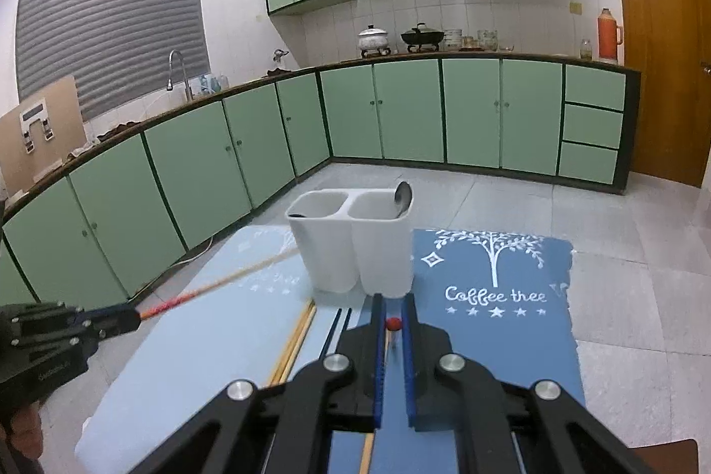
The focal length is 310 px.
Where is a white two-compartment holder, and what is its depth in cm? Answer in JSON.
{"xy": [350, 236], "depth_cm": 35.3}
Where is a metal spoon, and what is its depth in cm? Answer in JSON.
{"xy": [404, 195], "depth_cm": 36.7}
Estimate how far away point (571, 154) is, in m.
1.571
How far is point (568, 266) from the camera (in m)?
0.444
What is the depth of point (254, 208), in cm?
174.2
